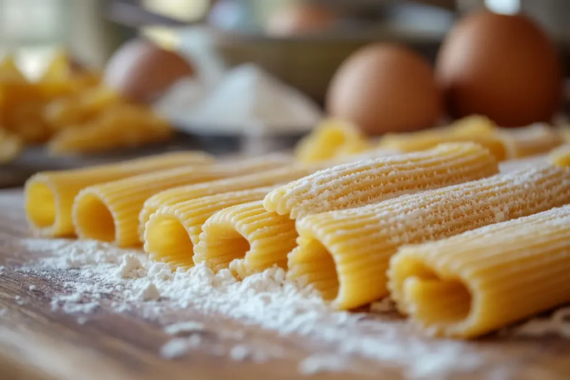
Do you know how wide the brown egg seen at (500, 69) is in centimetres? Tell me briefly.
The span of the brown egg seen at (500, 69) from edge to edge is 4.5 centimetres.

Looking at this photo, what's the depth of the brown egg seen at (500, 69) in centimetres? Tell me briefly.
The brown egg seen at (500, 69) is at a depth of 36.3 centimetres.

